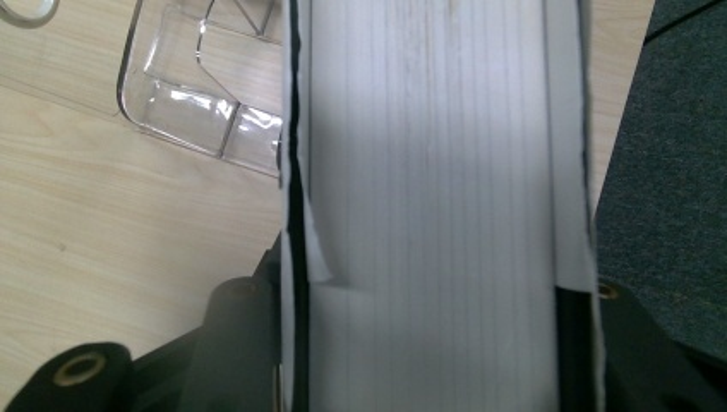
Q1. How far away does the point at x=465, y=67 sit from the point where this was shot? A rough figure will do.
A1. approximately 7 centimeters

Q2. How far away does the point at x=703, y=289 sit from the point where this was shot? A rough figure will do.
A2. approximately 92 centimeters

Q3. How far away does the point at x=95, y=181 sit from the point where this was shot? A rough figure will do.
A3. approximately 30 centimeters

Q4. How far away does the point at x=187, y=268 sit from the point where this was shot? A rough figure will do.
A4. approximately 30 centimeters

